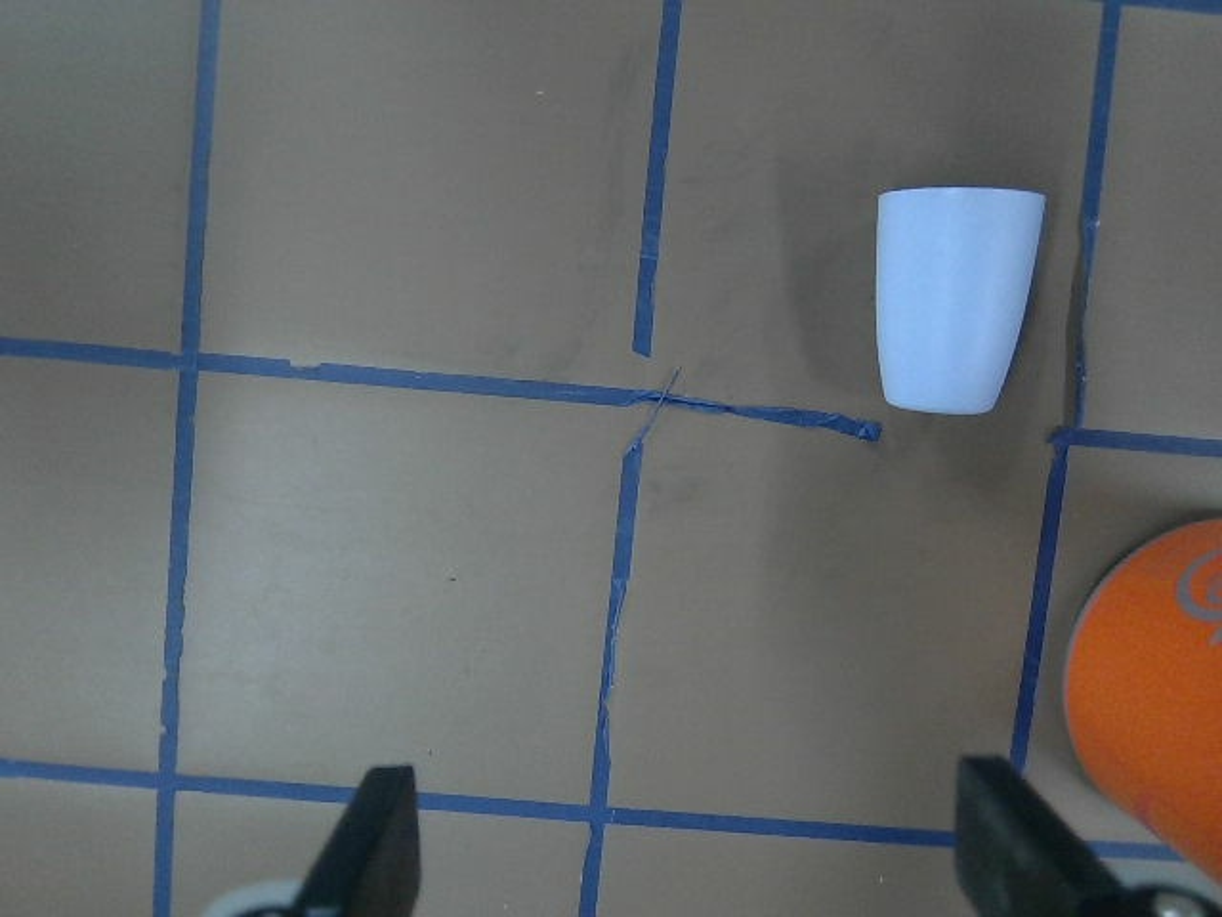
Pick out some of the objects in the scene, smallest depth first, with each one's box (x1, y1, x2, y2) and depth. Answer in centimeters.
1. white cup: [876, 187, 1044, 415]; 41.8 cm
2. orange ball: [1065, 520, 1222, 881]; 42.7 cm

